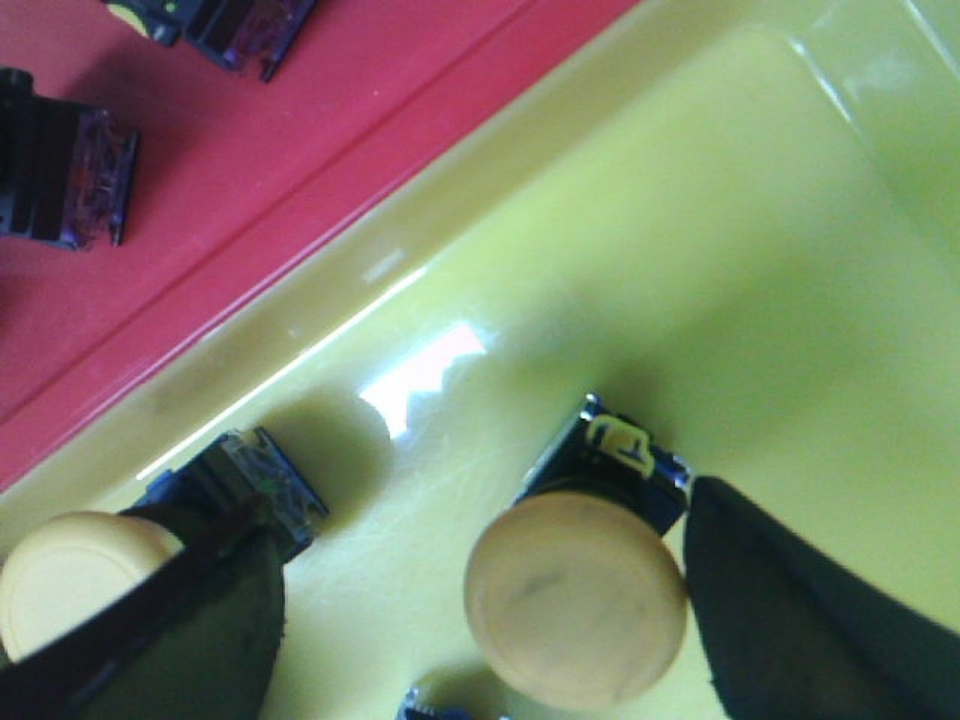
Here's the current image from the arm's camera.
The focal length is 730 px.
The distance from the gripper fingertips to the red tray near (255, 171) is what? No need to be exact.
5 inches

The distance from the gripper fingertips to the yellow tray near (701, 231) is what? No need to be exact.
4 inches

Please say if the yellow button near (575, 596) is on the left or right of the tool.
right

